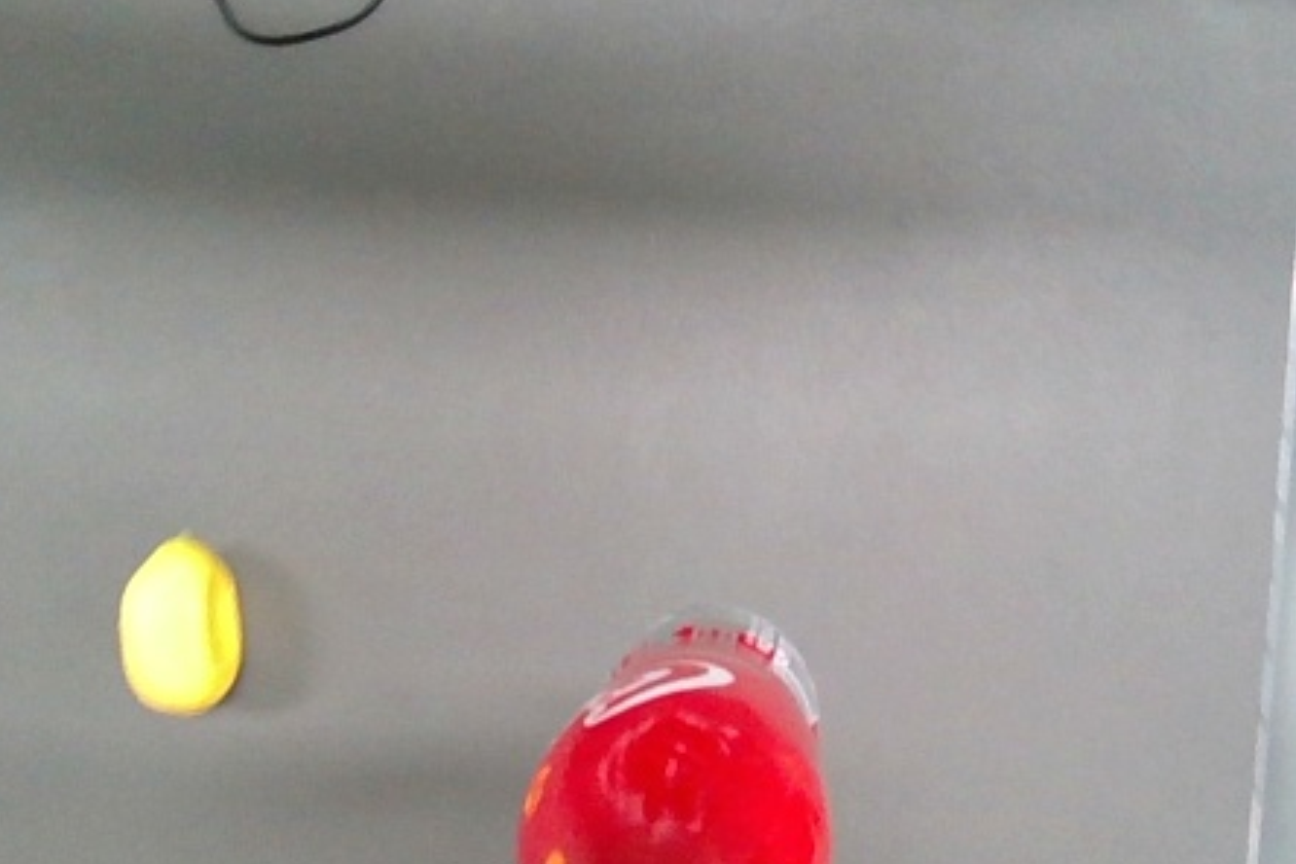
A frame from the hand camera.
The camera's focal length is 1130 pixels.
### Compared with the lemon, does the coke bottle seen at 664,847 need the focus ring turned more toward minimum focus?
yes

### Starting above the lemon, does the gripper need to move right in the image to reach the coke bottle seen at 664,847?
yes

### False or true: from the camera, it is false that the coke bottle seen at 664,847 is right of the lemon?
false

### A laser rangefinder at the camera fires one pulse that strikes both the coke bottle seen at 664,847 and the lemon. Does the reflection off the coke bottle seen at 664,847 come back later?
no

